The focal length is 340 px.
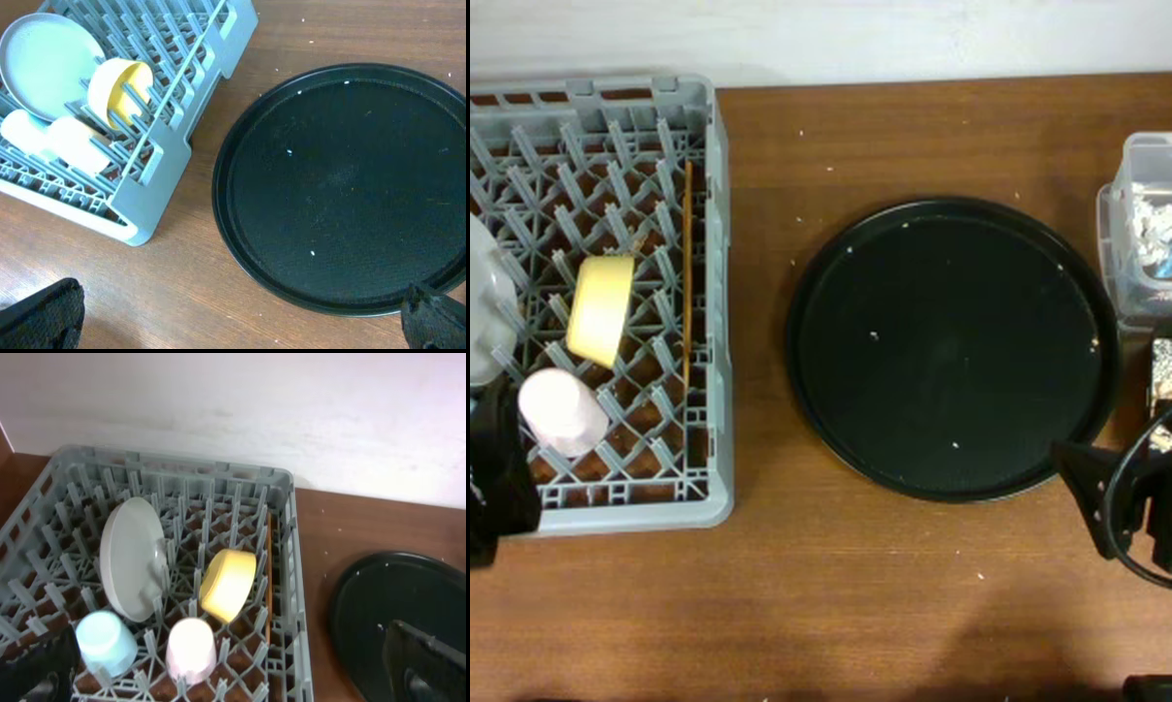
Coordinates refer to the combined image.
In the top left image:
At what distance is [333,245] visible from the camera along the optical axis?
410mm

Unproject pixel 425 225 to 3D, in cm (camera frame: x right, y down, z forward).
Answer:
(22.6, 6.0, 38.5)

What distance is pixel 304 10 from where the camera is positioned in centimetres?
62.8

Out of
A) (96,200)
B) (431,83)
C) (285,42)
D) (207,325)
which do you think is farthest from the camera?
(285,42)

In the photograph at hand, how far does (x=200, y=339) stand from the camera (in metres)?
0.414

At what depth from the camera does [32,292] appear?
53.2 cm

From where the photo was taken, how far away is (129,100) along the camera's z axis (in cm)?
54.0

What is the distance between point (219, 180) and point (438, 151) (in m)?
0.293

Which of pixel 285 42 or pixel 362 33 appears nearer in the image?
pixel 362 33

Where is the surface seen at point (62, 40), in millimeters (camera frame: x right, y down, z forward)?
(-307, -241, 607)

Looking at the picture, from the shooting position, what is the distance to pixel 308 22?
0.610 meters

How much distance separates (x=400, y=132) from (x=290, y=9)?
34.5 cm

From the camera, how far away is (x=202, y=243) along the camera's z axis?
1.552ft

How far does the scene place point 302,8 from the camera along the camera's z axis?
24.86 inches

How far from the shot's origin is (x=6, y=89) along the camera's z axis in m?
0.731

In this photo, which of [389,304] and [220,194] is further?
[220,194]

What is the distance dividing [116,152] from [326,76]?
35.1cm

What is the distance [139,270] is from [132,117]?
22.4 centimetres

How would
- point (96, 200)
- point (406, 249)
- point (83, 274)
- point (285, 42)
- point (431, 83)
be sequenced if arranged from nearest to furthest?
point (406, 249)
point (431, 83)
point (83, 274)
point (96, 200)
point (285, 42)

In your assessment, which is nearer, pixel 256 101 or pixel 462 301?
pixel 462 301

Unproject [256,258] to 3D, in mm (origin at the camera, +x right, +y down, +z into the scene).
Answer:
(29, 108, 431)

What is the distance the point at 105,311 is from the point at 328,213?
338 mm

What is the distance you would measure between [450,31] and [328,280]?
0.425 m
